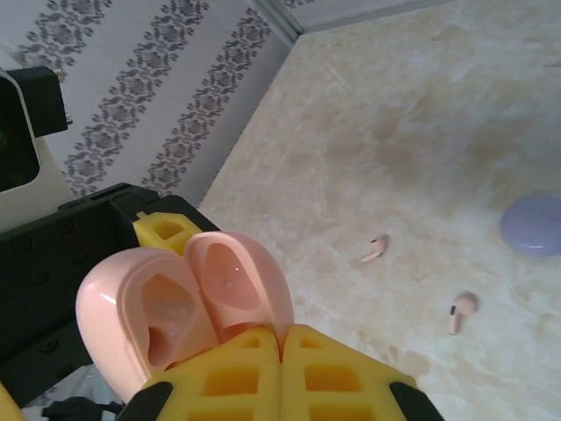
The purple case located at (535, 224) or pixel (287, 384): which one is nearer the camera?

pixel (287, 384)

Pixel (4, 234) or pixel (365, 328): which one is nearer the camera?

pixel (4, 234)

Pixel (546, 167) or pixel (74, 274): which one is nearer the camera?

pixel (74, 274)

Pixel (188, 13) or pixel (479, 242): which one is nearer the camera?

pixel (479, 242)

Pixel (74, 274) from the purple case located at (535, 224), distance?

30.4 cm

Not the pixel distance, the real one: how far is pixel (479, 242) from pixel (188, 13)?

65.1 cm

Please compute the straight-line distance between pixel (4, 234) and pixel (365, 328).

30.4 cm

